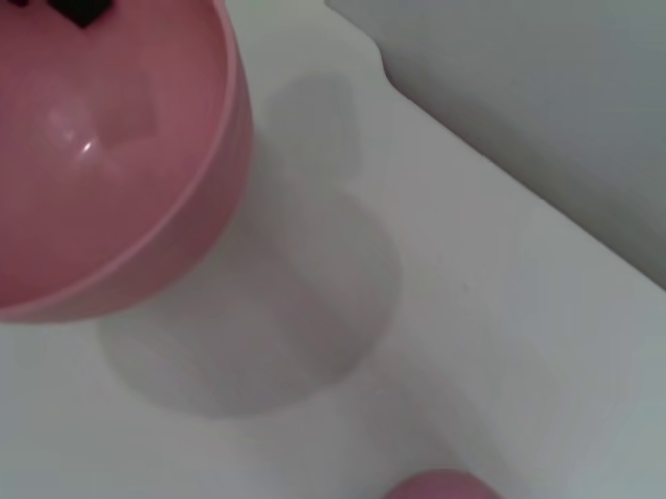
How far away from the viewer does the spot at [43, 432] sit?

0.31m

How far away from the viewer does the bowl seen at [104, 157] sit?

0.34m

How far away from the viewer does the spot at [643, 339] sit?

0.34m

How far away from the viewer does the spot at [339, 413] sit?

0.31m

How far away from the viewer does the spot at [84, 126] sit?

0.34m

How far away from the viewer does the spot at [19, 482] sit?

0.29m

